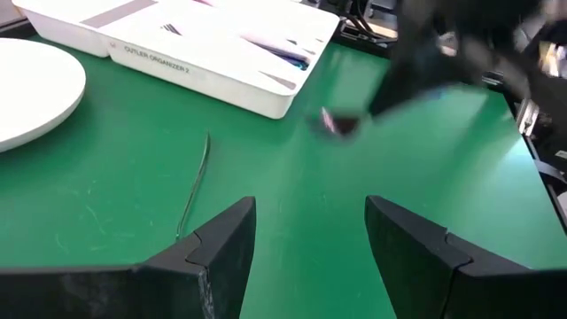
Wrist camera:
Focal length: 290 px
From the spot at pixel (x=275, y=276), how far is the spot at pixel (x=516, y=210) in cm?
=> approximately 28.6 cm
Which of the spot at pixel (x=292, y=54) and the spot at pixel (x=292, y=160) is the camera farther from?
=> the spot at pixel (x=292, y=54)
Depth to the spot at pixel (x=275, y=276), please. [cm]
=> approximately 22.6 cm
